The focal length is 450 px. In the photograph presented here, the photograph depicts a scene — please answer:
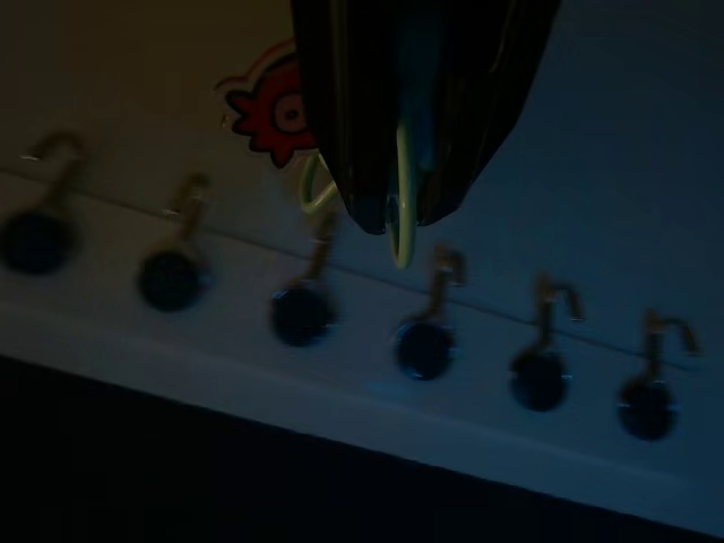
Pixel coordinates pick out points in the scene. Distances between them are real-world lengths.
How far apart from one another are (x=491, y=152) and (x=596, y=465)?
135 mm

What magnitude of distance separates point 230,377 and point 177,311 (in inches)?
1.05

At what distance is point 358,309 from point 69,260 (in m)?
0.091

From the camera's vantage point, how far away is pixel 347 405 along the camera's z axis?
0.148 meters

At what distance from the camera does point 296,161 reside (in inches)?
5.67

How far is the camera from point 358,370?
148 mm

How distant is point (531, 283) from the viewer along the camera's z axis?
0.156m

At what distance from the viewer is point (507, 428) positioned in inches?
6.06

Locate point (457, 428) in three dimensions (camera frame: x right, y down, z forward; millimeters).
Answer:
(33, 50, 152)

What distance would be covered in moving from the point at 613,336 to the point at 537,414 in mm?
40

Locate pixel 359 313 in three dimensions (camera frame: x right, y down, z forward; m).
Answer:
(-0.001, 0.011, 0.148)

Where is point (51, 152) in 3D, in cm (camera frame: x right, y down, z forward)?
(-9.5, -3.9, 13.7)

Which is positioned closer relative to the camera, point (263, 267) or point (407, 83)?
point (407, 83)

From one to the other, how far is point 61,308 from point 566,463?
175 millimetres

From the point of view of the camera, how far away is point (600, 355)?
159mm

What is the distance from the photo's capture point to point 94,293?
139mm

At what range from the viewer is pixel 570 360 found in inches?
6.19

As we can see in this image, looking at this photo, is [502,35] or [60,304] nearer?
[502,35]

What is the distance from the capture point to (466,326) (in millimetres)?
153

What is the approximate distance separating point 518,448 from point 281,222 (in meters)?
0.112

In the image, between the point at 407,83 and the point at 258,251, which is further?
the point at 258,251
